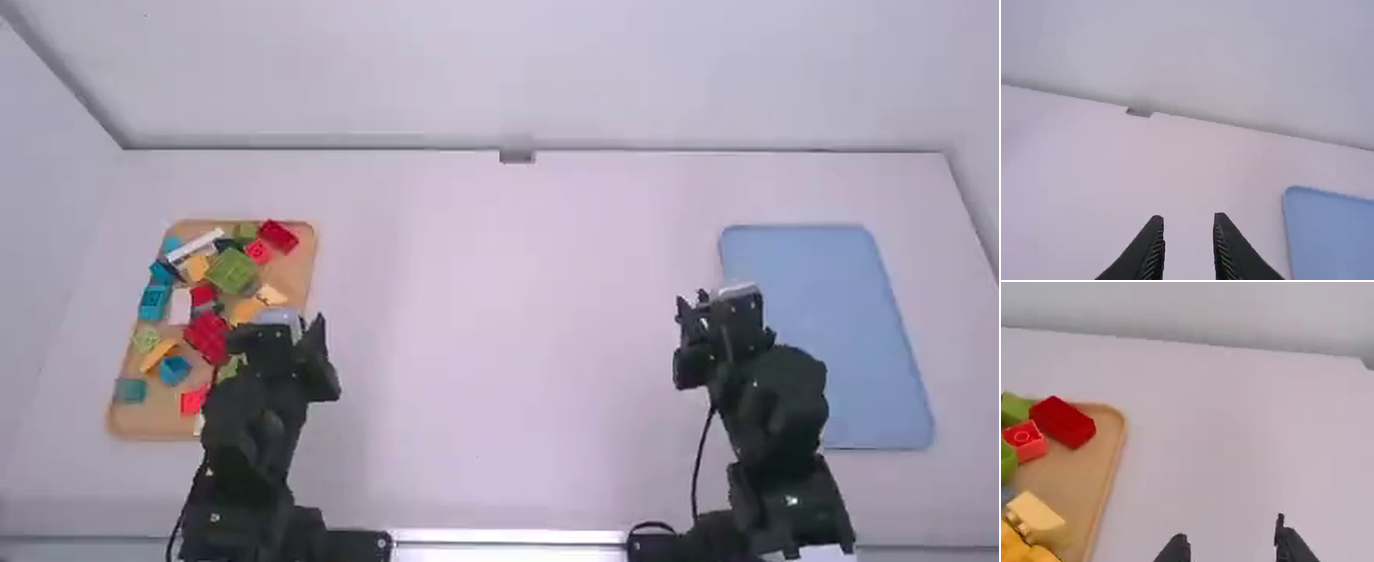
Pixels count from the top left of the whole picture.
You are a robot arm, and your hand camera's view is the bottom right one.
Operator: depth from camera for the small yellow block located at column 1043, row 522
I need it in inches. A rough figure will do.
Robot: About 11 in
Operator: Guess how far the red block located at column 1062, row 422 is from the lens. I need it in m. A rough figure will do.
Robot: About 0.38 m
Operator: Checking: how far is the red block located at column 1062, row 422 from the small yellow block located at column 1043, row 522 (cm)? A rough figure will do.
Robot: About 12 cm
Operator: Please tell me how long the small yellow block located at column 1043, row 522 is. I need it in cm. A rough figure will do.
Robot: About 6 cm
